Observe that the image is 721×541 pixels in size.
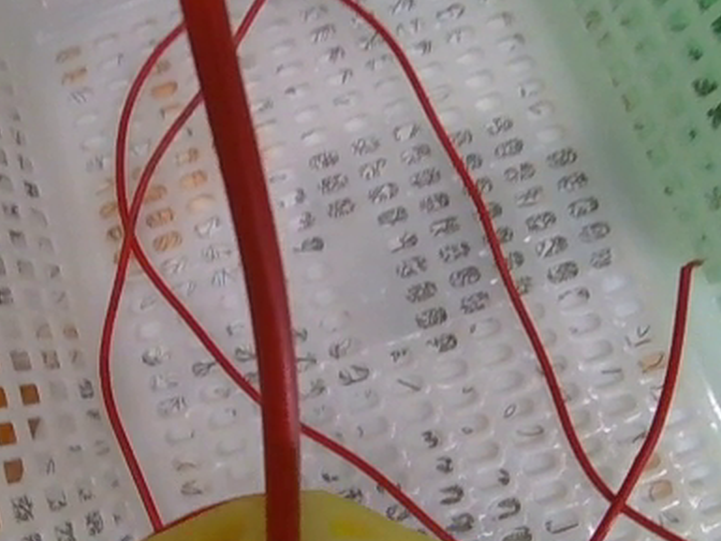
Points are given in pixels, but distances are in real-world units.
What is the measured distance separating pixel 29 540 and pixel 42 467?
23 millimetres

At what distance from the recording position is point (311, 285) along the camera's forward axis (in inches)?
10.12

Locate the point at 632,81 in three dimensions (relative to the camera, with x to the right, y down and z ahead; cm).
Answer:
(8.9, -6.2, 25.1)

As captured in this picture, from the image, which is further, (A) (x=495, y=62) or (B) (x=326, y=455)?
(A) (x=495, y=62)

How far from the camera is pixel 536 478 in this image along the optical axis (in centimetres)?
24.6

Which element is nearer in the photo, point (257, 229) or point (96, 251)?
point (257, 229)

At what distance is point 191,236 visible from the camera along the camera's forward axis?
0.26 metres

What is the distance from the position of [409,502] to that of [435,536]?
0.01 metres

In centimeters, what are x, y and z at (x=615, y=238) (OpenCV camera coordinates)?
(8.7, -1.1, 26.2)

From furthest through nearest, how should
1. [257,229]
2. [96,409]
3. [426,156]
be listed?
[426,156] → [96,409] → [257,229]

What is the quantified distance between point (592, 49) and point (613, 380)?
11.3cm

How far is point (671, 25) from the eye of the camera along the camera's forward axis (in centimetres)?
22.9

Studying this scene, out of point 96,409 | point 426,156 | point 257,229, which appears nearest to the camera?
point 257,229

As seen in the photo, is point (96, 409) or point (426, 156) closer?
point (96, 409)

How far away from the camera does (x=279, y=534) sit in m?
0.07

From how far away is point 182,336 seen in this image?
0.830 feet

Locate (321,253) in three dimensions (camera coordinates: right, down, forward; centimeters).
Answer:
(-1.4, -0.6, 25.9)

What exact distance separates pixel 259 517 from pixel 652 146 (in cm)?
21.1

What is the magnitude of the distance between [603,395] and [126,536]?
16.4cm

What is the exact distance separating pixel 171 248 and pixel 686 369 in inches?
7.08

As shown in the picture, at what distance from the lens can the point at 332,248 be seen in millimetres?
259

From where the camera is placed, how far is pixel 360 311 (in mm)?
256

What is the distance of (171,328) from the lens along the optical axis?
0.25m
